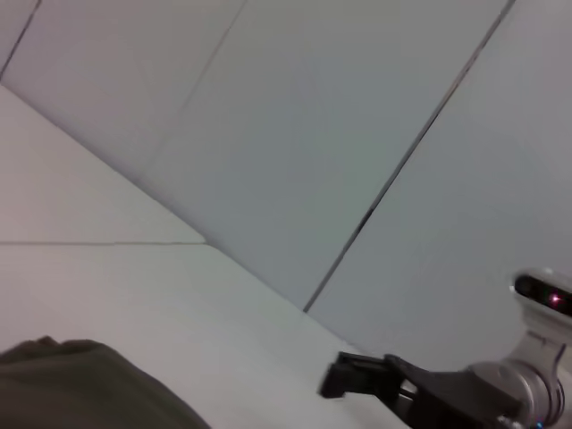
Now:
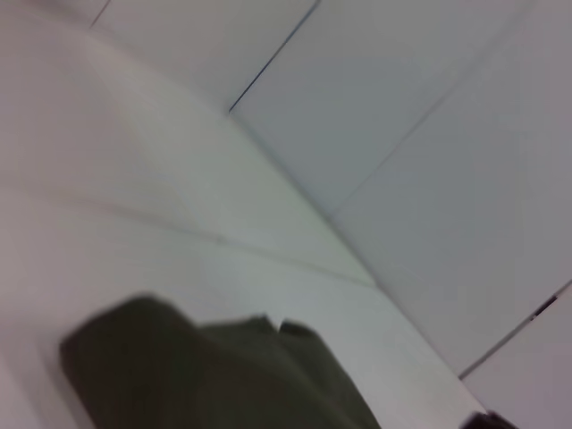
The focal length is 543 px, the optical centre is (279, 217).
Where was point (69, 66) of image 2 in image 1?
out of view
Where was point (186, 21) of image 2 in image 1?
out of view
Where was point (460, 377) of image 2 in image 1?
[305, 310]
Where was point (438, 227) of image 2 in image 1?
[252, 167]
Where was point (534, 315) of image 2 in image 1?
[357, 232]
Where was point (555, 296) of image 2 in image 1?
[371, 208]
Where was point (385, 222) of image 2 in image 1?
[199, 173]
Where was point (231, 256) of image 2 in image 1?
out of view
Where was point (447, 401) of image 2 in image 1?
[291, 341]
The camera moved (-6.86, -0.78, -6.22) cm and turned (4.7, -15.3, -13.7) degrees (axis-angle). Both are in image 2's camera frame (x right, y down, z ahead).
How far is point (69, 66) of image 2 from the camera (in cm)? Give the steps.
Same point in image 1: out of view, so can't triangulate
Depth ~ 67.0 cm
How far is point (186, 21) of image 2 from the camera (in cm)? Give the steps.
Same point in image 1: out of view, so can't triangulate
Depth ~ 97.9 cm
